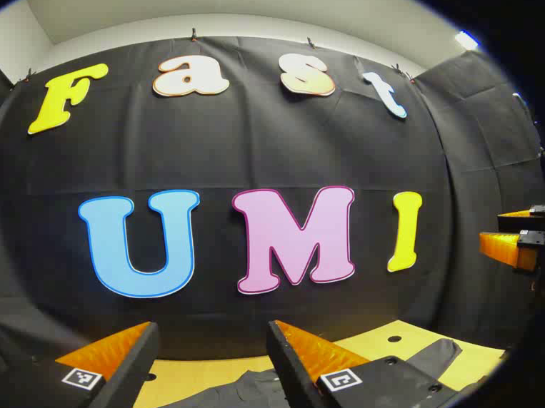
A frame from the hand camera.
**Of the point at <228, 68> and the yellow table @ <201, 374>, which is a longer way from the camera? Reply in plain English.**
The point at <228, 68>, by depth.

**Estimate the camera's range to the point at <42, 260>. Reply in plain English.**
That's 39.7 centimetres.

**Which is farther from the spot the photo was taken from, the point at <340, 259> or the point at <188, 195>? Reply in plain English.**
The point at <340, 259>, I'd say.

